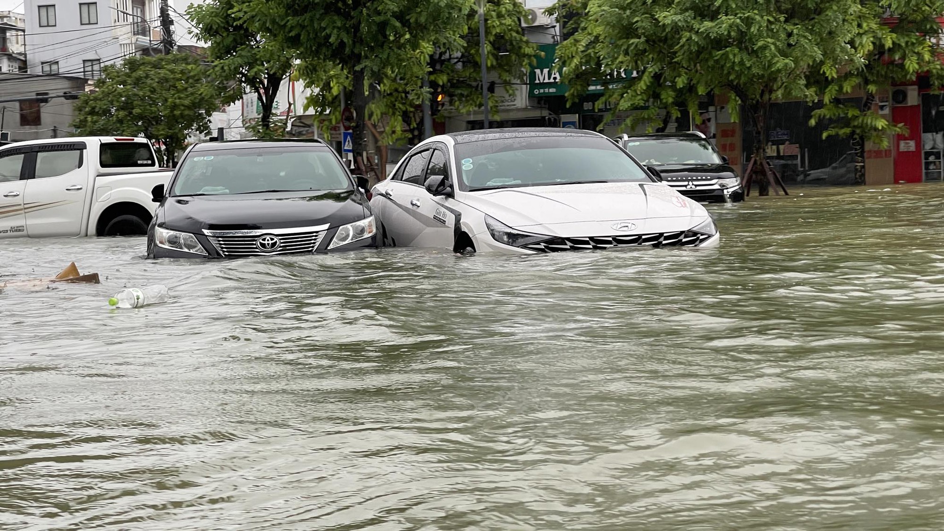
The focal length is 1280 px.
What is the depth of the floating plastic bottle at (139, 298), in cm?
760.9
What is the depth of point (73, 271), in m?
9.453
